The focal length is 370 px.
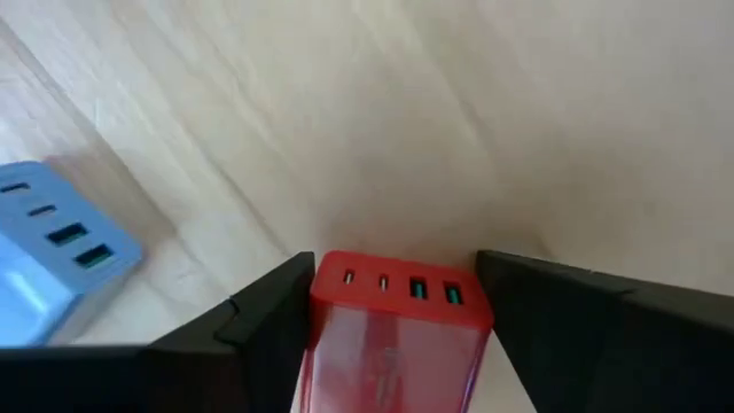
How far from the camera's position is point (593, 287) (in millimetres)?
65

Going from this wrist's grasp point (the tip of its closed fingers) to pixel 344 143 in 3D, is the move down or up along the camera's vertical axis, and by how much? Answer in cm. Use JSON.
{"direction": "up", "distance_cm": 3.5}

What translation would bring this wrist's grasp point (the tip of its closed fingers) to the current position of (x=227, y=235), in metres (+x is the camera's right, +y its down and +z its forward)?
(-0.053, -0.009, 0.005)

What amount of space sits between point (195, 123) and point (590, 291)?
0.339 feet

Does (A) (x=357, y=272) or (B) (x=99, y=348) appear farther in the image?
(A) (x=357, y=272)

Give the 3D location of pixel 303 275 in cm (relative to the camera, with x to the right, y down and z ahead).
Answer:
(-1.5, 1.7, 9.1)

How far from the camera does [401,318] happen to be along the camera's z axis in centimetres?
8.4

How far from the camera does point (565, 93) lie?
9.2 centimetres

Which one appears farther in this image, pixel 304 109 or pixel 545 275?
pixel 304 109

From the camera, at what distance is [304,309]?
0.296 feet

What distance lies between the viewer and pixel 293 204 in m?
0.109

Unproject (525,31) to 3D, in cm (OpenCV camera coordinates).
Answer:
(3.9, -4.2, 8.9)

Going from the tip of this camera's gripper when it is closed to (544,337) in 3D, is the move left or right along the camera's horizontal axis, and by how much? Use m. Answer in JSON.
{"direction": "right", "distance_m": 0.025}

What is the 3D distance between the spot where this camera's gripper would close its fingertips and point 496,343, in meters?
0.038

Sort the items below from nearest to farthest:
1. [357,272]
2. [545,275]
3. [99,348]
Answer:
1. [99,348]
2. [545,275]
3. [357,272]

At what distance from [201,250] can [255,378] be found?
0.065m

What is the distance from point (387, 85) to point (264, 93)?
0.033 meters

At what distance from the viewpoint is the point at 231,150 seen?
0.106m

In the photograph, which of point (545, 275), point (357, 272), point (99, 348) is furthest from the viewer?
point (357, 272)

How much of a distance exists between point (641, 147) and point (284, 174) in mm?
94

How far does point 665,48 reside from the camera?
87mm

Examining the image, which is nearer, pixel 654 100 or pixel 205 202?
pixel 654 100

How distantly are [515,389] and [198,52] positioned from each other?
13.8 cm

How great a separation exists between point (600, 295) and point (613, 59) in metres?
0.060

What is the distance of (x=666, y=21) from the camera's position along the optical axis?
0.085 meters

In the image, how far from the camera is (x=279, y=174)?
106 millimetres

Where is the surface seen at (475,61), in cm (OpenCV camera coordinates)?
(2.7, -3.6, 9.2)
